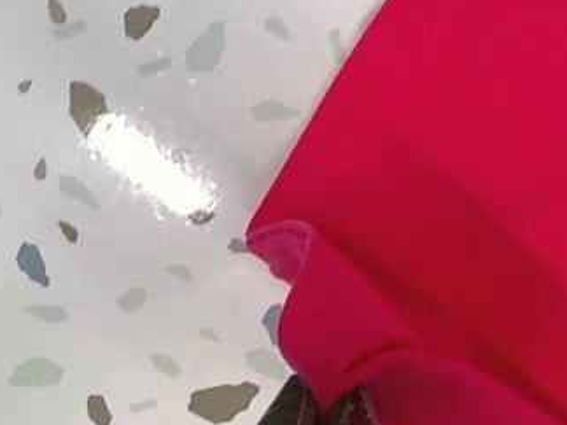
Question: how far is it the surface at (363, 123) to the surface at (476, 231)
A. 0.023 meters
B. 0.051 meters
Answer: B.

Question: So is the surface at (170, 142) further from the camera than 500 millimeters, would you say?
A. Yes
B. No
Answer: B.

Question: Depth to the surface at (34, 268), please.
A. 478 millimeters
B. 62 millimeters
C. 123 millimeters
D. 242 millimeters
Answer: D.

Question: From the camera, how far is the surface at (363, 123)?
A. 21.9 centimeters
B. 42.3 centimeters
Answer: A.

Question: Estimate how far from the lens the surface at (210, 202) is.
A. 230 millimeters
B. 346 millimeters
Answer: A.

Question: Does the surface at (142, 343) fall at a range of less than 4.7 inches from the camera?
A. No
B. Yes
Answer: A.

